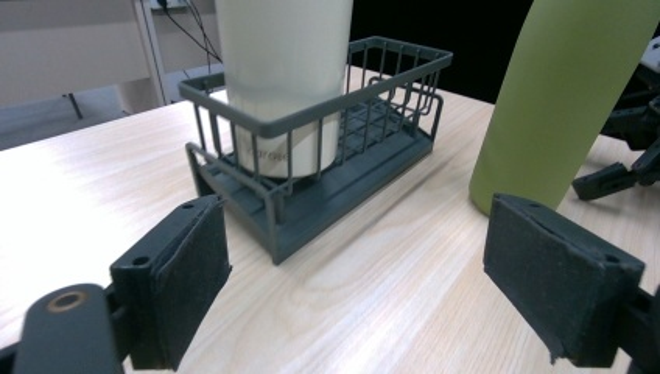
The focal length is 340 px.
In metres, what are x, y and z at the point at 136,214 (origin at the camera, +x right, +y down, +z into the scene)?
(-0.153, 0.021, 0.266)

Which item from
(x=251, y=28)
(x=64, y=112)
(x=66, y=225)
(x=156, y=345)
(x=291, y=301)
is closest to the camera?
(x=156, y=345)

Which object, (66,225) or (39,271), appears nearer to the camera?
(39,271)

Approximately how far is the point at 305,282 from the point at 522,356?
13.0cm

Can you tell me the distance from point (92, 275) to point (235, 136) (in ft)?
0.422

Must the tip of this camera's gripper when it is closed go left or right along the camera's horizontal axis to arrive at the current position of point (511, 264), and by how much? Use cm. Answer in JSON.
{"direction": "right", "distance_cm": 3.4}

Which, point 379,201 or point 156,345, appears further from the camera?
point 379,201

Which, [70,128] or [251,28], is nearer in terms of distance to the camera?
[251,28]

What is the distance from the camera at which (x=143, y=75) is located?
58.09 inches

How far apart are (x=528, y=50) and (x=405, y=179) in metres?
0.146

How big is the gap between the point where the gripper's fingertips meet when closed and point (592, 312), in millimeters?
67

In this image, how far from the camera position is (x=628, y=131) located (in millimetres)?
326

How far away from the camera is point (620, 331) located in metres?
0.060

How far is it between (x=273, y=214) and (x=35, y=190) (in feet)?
0.754

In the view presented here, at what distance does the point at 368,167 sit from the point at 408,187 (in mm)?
44

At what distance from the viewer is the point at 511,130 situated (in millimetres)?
240

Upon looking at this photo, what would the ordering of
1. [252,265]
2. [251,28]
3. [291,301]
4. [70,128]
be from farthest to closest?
[70,128] > [252,265] > [291,301] > [251,28]

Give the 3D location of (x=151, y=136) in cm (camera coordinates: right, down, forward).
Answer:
(-19.8, -5.7, 37.3)

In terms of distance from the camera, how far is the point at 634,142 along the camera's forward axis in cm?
33.0

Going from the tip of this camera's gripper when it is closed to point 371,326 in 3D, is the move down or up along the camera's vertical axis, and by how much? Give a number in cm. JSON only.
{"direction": "down", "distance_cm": 7.3}

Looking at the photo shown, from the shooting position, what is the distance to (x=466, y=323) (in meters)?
0.200

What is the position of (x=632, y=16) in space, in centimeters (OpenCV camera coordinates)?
(16.3, -9.2, 18.2)

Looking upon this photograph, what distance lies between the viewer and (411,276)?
8.95 inches

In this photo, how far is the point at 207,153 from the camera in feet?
0.751

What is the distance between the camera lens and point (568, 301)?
6.5 centimetres

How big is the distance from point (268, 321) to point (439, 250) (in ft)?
0.435

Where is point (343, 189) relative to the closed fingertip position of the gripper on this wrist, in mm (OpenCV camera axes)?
(1, -6, 163)
